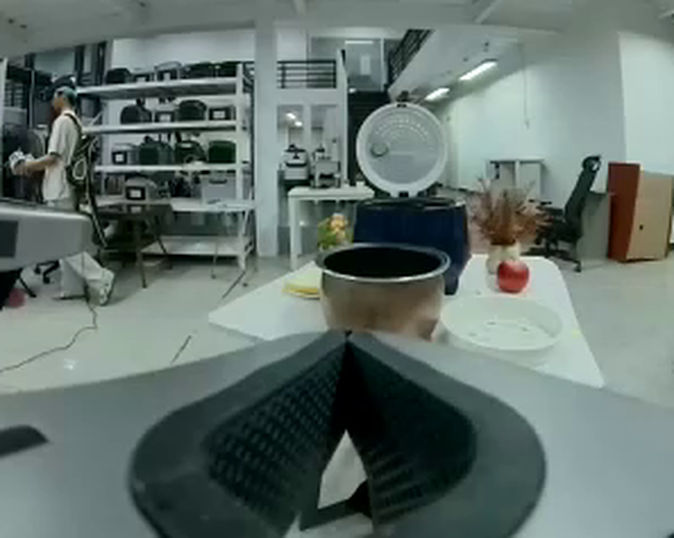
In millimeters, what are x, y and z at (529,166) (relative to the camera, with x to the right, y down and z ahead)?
(2572, -1239, 4003)

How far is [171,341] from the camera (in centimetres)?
203.0

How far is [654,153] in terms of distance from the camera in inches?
102.33

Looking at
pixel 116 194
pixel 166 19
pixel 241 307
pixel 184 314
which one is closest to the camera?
pixel 241 307

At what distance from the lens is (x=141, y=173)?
339.2cm

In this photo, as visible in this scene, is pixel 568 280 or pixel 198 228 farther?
pixel 198 228

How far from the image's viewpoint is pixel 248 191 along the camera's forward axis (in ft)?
11.707

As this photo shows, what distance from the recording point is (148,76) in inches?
116.55

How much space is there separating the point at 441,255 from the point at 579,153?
152.63 inches

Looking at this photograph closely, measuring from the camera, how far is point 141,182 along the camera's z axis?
10.612ft

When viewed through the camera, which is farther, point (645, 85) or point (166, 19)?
point (166, 19)

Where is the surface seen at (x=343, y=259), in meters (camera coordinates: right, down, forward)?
(0.013, -0.017, 0.679)

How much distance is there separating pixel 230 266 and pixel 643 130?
4.420 meters

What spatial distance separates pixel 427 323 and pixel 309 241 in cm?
343.1

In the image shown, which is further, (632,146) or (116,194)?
(116,194)

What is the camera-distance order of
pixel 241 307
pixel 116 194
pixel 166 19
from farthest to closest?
pixel 116 194 > pixel 166 19 > pixel 241 307

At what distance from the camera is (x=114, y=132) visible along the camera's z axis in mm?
3086

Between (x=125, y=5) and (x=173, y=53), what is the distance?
2016 millimetres

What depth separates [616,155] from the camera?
2.734 metres

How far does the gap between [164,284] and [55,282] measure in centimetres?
102.8

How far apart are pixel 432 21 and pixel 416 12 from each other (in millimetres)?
208

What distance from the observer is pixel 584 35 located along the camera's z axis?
8.693ft

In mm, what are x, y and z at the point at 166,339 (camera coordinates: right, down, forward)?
(-1028, 465, 2055)
